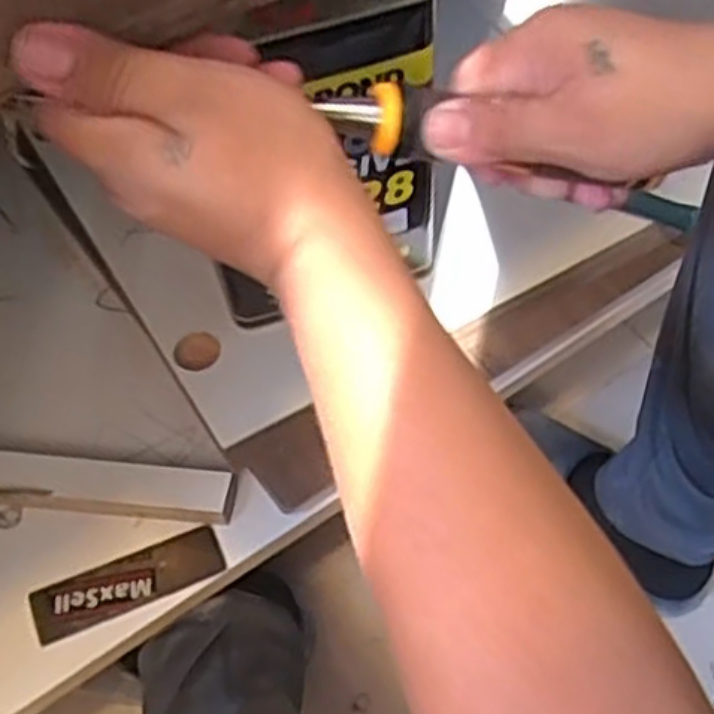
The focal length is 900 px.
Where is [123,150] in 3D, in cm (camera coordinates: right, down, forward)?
(-7.7, -6.8, 32.6)

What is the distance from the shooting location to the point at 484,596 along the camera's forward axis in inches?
10.35

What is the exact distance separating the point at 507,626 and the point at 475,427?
6.7 centimetres

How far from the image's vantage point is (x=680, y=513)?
666 mm

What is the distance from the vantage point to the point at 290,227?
12.72 inches

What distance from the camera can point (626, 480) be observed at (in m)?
0.667

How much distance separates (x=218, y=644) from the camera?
616 millimetres

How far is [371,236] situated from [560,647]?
0.156m

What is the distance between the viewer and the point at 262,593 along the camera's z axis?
27.28 inches

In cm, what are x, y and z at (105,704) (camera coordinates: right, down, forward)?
(-20.1, 28.3, 72.6)

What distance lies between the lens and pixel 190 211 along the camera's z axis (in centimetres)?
32.6

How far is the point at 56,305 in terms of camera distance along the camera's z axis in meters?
0.810

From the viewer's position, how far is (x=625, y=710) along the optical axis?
0.792 feet

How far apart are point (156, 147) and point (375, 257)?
0.262 ft

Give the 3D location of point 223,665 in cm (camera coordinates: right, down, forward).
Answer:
(-8.7, 20.7, 59.3)

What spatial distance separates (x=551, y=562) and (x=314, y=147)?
0.541 feet
